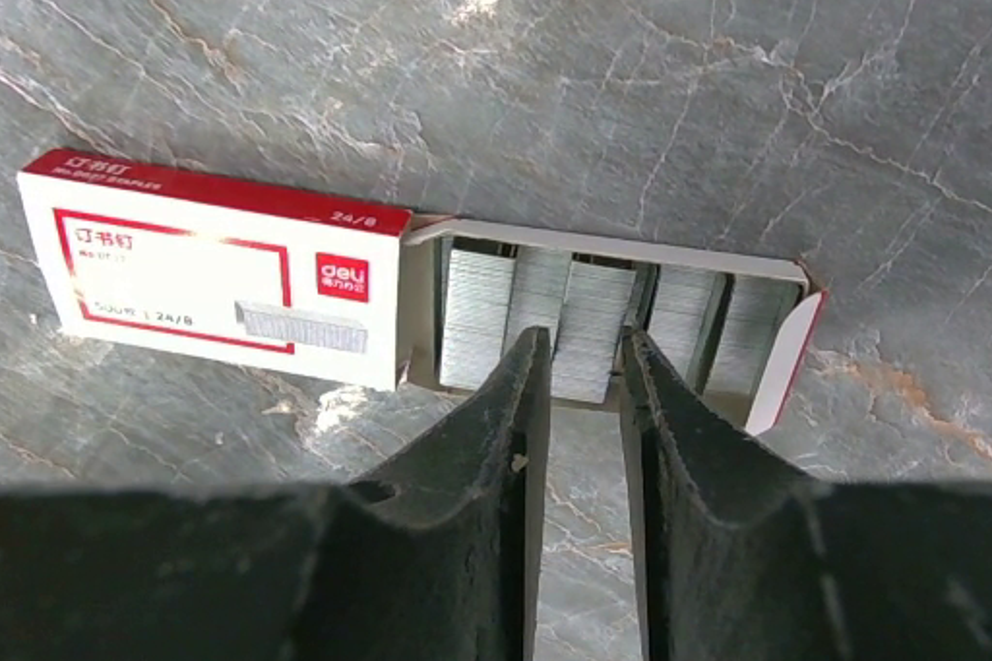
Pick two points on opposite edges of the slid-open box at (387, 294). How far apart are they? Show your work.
Real size: about 15.0 cm
Edges: (33, 239), (801, 359)
Apparent size = sqrt((801 - 33)^2 + (359 - 239)^2) = 777 px
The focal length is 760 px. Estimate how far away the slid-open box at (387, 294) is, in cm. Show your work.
Distance = focal length * real size / apparent size = 760 * 15.0 / 777 = 14.7 cm
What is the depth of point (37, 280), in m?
0.161
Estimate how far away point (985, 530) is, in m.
0.033
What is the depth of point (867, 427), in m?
0.173
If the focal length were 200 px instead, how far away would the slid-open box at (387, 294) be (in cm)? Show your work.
Distance = focal length * real size / apparent size = 200 * 15.0 / 777 = 3.9 cm
